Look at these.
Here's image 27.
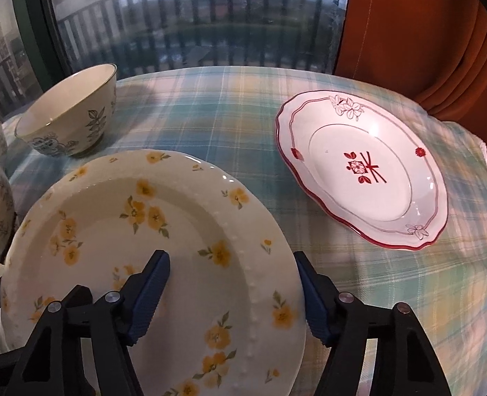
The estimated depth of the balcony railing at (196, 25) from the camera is 13.2 inches.
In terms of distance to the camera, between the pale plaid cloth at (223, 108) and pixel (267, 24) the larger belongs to pixel (267, 24).
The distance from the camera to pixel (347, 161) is 6.8 inches.
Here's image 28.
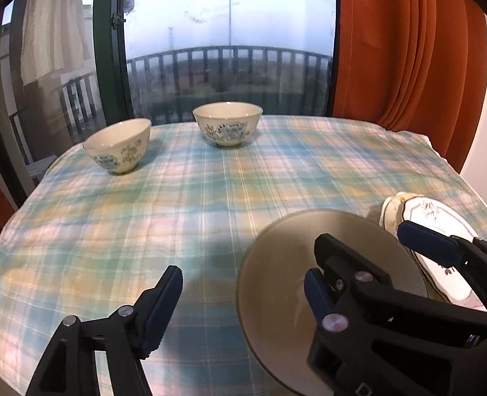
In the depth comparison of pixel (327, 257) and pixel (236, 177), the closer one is pixel (327, 257).
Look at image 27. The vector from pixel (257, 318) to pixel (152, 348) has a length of 2.6 inches.
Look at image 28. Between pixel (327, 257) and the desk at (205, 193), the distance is 7.8 inches.
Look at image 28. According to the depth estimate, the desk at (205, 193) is 10.6 inches from the camera.
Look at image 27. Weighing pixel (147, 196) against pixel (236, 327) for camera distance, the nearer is pixel (236, 327).
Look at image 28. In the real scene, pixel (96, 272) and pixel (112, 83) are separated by 23.2 inches, point to point.
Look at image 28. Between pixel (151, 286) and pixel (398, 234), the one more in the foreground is pixel (398, 234).
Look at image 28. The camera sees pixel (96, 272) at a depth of 6.6 inches.
